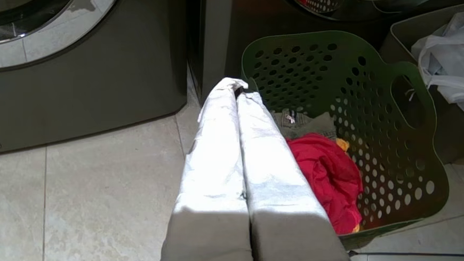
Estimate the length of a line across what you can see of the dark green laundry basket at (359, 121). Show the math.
Physical span ≈ 38.4 cm
Edge pixels: (305, 33), (420, 219)
Apparent span = √((420 − 305)² + (219 − 33)²) = 219 px
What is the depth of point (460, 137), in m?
0.669
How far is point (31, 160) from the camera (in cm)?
84.0
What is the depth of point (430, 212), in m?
0.502
